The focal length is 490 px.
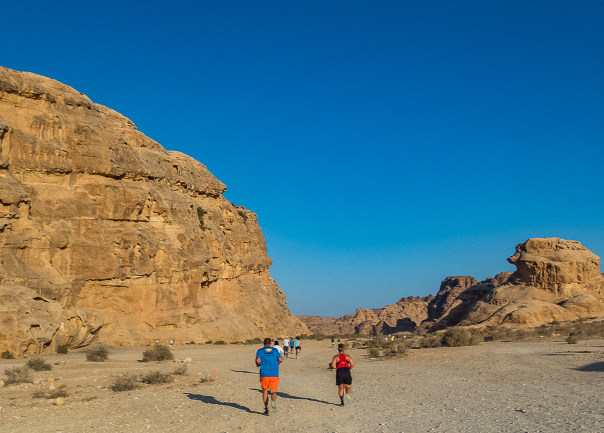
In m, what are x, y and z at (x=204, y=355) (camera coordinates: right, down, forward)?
(-5.67, 8.07, 28.23)

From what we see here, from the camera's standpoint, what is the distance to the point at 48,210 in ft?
113

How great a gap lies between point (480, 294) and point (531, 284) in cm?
1156

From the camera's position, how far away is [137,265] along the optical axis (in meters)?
37.2

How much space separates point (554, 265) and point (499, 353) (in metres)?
34.6

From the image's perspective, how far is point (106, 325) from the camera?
34.3m

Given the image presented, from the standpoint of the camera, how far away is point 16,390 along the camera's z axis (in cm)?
1246

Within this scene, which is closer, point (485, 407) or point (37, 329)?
point (485, 407)

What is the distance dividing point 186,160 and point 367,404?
1907 inches

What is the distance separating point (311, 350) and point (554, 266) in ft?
104

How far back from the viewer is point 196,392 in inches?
520

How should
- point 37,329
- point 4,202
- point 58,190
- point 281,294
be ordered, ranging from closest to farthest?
point 37,329 → point 4,202 → point 58,190 → point 281,294

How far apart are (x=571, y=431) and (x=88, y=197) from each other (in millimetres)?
35854

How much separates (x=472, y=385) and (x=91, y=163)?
33.0 m

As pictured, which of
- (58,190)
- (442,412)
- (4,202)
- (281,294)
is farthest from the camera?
(281,294)

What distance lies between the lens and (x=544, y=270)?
54.2 metres

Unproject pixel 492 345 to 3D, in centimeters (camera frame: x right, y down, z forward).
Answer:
(1220, 830, 3114)

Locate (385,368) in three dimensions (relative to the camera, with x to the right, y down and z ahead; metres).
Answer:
(3.46, 6.32, 20.14)

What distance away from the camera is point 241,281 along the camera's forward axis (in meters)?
54.4

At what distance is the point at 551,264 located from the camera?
53.9 m

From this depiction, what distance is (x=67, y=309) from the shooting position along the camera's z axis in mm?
25936

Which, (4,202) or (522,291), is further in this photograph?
(522,291)

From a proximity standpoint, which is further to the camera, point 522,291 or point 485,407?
point 522,291
